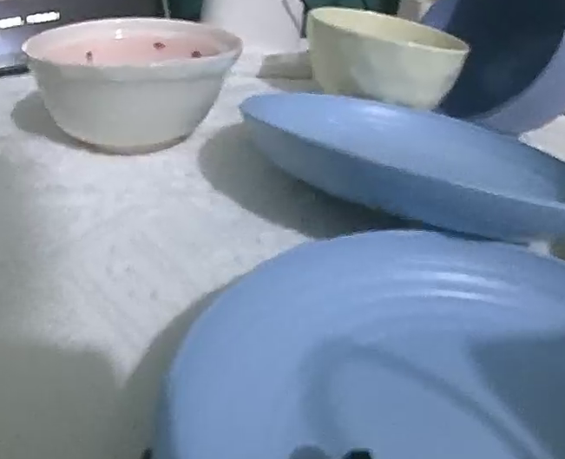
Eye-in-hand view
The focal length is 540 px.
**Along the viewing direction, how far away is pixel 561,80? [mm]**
Around 328 millimeters.

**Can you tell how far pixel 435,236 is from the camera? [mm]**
Approximately 198 millimeters.

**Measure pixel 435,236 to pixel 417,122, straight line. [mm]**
Straight line: 159 millimeters.

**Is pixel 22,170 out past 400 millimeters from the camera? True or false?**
False

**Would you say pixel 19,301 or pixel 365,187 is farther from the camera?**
Pixel 365,187 lies farther out.

